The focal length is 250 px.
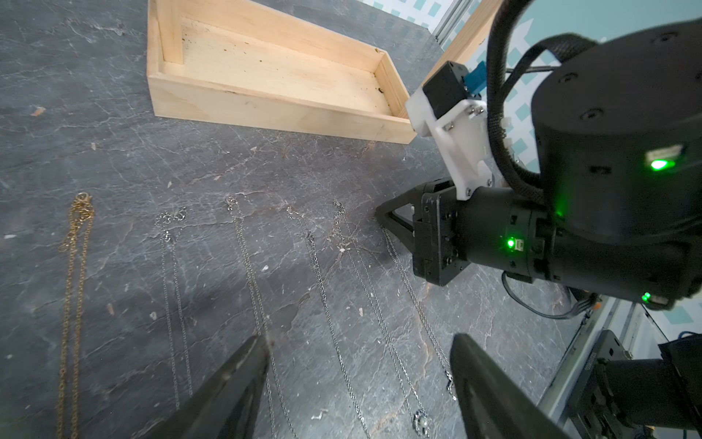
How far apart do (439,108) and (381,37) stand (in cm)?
43.0

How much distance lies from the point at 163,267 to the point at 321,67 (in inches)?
12.10

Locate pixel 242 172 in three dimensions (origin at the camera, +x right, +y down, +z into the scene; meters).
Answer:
(-0.102, -0.034, 0.224)

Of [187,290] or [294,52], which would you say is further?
[294,52]

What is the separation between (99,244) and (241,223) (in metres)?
0.084

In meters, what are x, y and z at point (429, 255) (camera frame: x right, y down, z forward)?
(0.057, 0.030, 0.184)

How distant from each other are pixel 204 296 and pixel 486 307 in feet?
0.959

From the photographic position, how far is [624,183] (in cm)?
8.6

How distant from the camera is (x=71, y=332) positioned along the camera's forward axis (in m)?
0.134

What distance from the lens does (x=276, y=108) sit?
242 millimetres

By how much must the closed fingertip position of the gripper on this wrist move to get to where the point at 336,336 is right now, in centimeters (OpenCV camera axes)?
(-1.4, 4.3, 10.2)

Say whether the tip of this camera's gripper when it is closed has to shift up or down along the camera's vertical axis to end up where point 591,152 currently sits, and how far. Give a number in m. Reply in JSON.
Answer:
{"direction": "up", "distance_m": 0.071}

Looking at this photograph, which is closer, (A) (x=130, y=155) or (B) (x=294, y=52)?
(A) (x=130, y=155)

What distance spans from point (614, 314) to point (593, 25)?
0.528 m

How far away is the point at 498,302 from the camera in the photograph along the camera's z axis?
0.305 metres

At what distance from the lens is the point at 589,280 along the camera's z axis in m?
0.133

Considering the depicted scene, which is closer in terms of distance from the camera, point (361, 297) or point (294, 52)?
point (361, 297)

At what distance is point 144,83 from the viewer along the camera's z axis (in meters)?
0.220

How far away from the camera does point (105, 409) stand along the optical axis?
12.7 centimetres

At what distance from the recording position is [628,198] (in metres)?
0.088

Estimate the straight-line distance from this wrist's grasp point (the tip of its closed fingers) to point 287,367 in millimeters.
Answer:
104

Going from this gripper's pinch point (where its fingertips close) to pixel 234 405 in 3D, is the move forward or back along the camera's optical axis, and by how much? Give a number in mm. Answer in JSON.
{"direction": "back", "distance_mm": 20}

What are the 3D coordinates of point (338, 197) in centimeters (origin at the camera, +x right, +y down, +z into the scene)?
(-1.6, -1.5, 26.3)

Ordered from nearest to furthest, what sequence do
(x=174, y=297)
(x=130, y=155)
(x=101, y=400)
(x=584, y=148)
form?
(x=584, y=148)
(x=101, y=400)
(x=174, y=297)
(x=130, y=155)

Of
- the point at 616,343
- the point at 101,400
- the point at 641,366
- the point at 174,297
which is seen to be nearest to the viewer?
the point at 101,400

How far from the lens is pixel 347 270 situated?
8.99 inches

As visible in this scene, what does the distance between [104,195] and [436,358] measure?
0.291 metres
